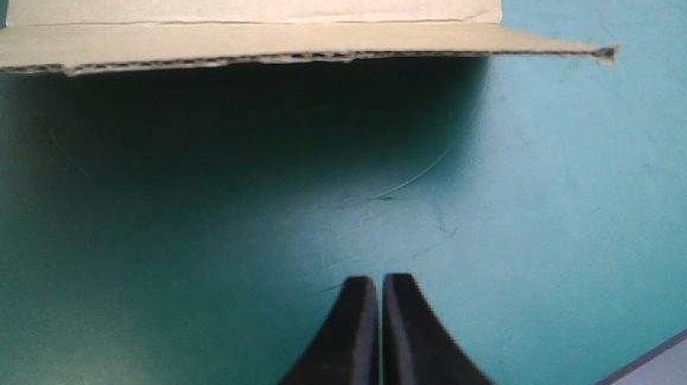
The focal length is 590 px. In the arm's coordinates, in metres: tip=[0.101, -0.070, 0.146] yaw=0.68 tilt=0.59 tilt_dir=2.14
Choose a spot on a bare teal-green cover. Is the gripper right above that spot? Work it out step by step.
Bare teal-green cover: at (179, 267)
Where the gripper would land: (363, 311)
Offset right in the picture ≈ -0.059 m
Offset up in the picture ≈ 0.016 m
Picture right, in the arm's axes = (cos(yaw), sin(yaw)) = (cos(0.68), sin(0.68)) = (0.778, 0.629)
Picture up, in the arm's axes = (-sin(yaw), cos(yaw)) = (-0.629, 0.778)
Move = offset right × picture right + offset up × picture up = -0.059 × (0.778, 0.629) + 0.016 × (-0.629, 0.778) = (-0.056, -0.025) m
Target = tip + move = (0.101, -0.070) + (-0.056, -0.025) = (0.045, -0.095) m
Distance to move = √((-0.056)² + (-0.025)²) = 0.061 m
Lined up (within 0.02 m)? 0.061 ≥ 0.02, so no
